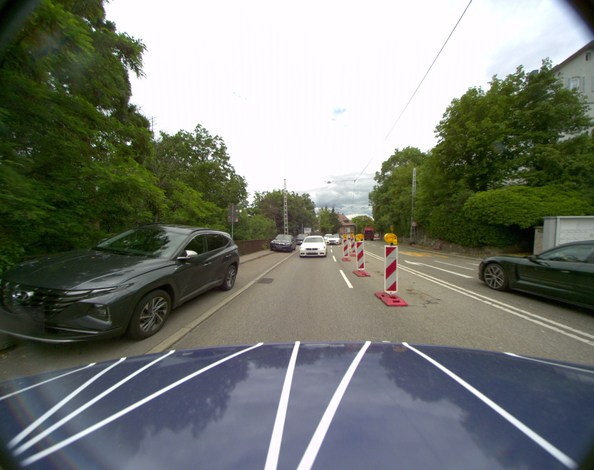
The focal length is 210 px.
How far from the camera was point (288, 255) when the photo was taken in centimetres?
1596

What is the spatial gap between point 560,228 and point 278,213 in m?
29.0

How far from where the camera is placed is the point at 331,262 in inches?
475

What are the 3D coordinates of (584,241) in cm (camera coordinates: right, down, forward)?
(1434, 23, 1046)

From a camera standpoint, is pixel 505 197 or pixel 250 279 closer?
pixel 250 279

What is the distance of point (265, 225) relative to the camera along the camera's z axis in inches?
991

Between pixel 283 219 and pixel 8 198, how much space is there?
32693 millimetres

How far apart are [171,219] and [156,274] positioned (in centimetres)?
893

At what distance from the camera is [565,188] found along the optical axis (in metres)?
11.7

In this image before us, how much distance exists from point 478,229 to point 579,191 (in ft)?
15.5

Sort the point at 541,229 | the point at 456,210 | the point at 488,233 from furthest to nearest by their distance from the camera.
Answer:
the point at 456,210 > the point at 488,233 > the point at 541,229

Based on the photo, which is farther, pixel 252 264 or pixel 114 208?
pixel 252 264

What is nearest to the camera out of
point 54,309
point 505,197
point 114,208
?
point 54,309

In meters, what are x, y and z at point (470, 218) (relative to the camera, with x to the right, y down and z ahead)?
(11.61, -1.30, 14.08)

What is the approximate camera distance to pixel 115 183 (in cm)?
404

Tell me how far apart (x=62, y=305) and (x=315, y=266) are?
30.6 feet

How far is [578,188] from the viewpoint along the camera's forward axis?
11669 mm

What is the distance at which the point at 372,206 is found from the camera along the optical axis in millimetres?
59439

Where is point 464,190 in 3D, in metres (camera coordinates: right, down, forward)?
(12.51, -3.51, 15.67)

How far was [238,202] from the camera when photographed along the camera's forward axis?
18.0 metres

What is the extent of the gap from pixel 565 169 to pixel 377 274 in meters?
14.1

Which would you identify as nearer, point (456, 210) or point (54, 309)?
point (54, 309)

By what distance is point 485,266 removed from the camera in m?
11.3
